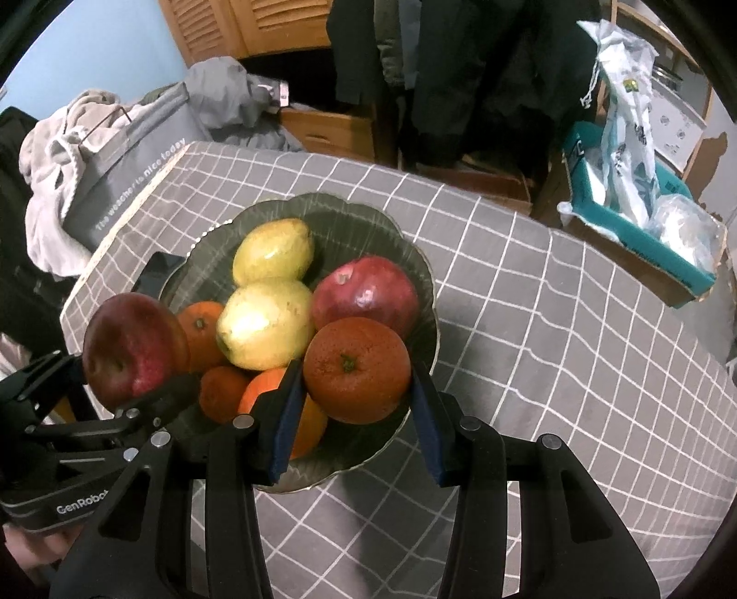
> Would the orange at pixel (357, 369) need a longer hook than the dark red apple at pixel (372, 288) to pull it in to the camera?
no
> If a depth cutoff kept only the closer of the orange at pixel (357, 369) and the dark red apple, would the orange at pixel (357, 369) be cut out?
no
